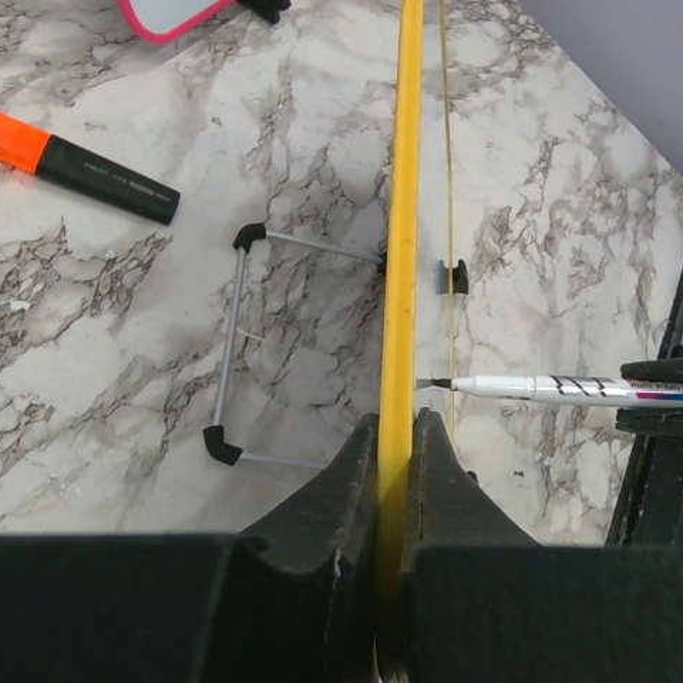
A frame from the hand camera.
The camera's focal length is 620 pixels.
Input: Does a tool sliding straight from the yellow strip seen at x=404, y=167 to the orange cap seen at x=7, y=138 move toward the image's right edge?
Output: No.
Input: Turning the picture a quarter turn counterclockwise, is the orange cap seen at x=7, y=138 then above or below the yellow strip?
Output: Below.
